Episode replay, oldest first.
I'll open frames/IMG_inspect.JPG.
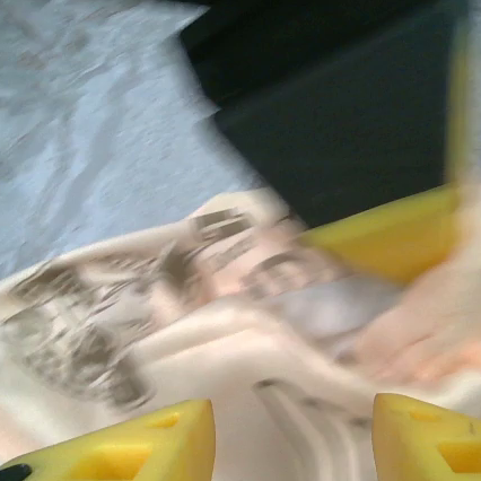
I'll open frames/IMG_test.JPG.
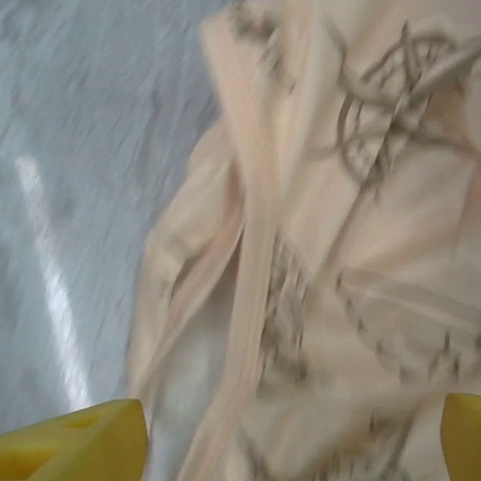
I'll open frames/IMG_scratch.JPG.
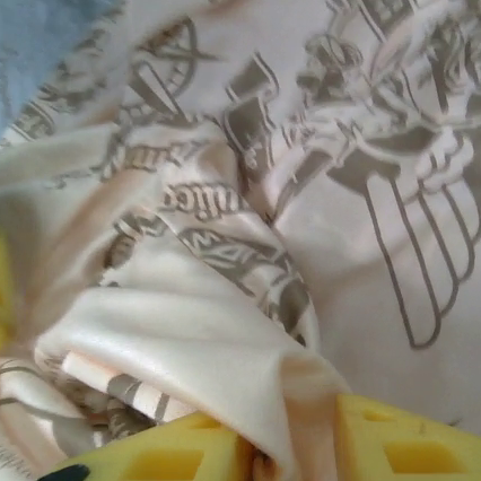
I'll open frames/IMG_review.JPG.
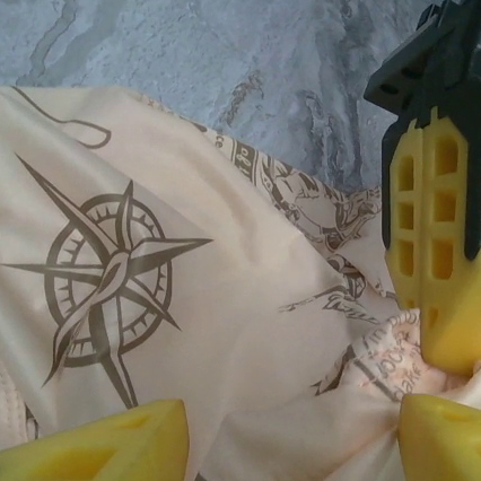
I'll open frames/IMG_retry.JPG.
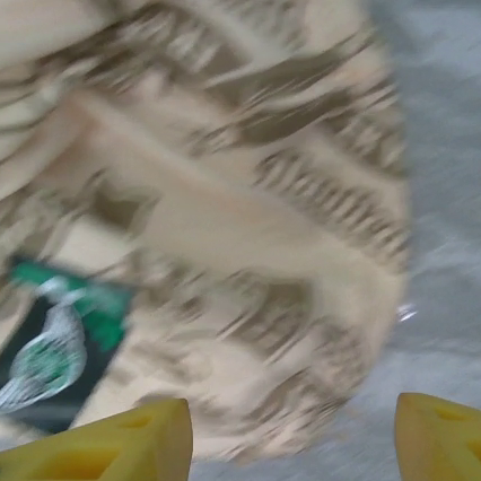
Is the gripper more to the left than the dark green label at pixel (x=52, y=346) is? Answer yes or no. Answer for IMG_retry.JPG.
no

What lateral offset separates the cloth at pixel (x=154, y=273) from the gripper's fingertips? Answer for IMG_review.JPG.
left: 56 mm

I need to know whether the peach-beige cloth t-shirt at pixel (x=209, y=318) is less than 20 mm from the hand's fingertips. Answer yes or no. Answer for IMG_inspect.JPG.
no

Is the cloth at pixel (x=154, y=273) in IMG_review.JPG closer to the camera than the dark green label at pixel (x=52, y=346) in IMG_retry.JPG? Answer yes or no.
no

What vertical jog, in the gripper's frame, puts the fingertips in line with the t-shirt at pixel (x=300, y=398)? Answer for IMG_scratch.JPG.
up: 6 mm

